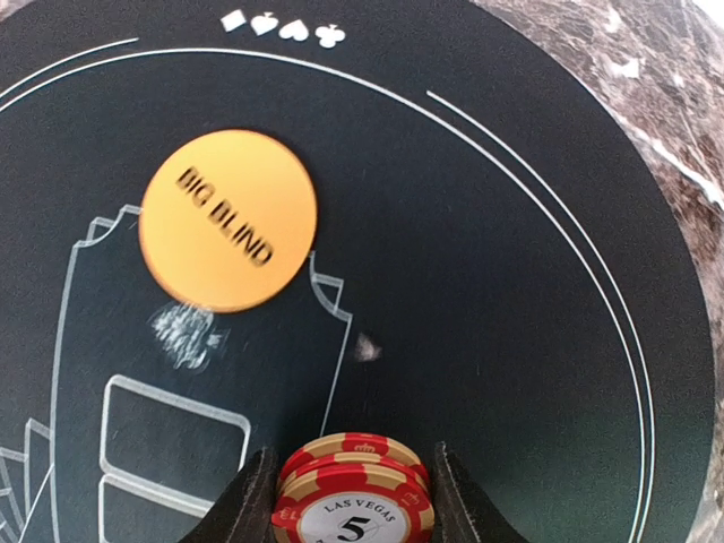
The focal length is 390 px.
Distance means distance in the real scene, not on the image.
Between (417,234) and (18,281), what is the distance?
0.13 metres

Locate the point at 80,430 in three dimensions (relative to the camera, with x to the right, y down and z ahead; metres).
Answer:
(-0.086, 0.050, 0.096)

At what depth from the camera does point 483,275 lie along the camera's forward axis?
0.352 feet

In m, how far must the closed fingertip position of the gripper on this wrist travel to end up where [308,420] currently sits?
0.02

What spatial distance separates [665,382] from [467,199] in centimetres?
10.9

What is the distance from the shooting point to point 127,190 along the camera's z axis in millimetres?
100

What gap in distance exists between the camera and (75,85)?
99 mm

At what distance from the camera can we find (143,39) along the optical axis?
10.2cm

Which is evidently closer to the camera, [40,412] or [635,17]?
[40,412]

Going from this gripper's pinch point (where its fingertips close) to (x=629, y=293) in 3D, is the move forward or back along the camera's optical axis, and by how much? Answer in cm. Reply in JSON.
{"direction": "forward", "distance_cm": 1.8}

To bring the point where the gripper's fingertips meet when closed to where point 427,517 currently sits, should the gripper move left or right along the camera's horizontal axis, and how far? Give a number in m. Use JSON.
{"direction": "right", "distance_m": 0.017}

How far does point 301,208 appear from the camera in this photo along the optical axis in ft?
0.34

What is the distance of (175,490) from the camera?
9.8cm

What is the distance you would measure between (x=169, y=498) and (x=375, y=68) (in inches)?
5.81

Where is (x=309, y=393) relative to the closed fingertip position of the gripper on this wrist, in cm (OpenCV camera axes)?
(-1.2, -1.9, 0.9)

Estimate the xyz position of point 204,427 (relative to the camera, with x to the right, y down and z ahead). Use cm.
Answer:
(-4.2, 4.4, 9.9)

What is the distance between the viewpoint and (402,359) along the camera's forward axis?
0.10 m

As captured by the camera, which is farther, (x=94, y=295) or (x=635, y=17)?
(x=635, y=17)

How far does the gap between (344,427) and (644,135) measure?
0.15 metres

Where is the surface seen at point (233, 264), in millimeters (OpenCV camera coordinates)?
(-32, -2, 101)

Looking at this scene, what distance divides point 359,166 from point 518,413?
8.8cm

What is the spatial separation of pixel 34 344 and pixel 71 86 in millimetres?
88

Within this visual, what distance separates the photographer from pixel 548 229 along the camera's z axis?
0.11 meters

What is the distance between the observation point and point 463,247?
10.7 centimetres
